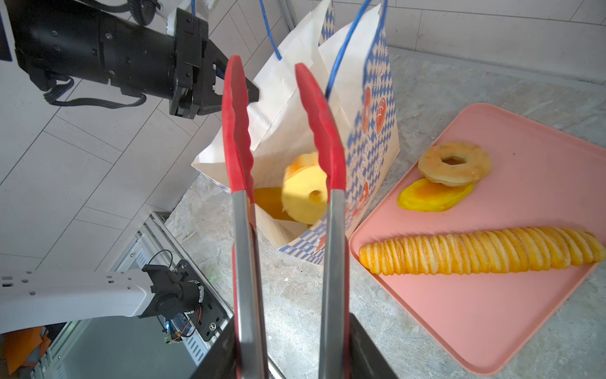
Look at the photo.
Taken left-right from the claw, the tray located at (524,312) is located 339 millimeters to the right.
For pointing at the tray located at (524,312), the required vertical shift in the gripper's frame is down.
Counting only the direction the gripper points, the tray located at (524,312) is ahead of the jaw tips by 152 millimeters.
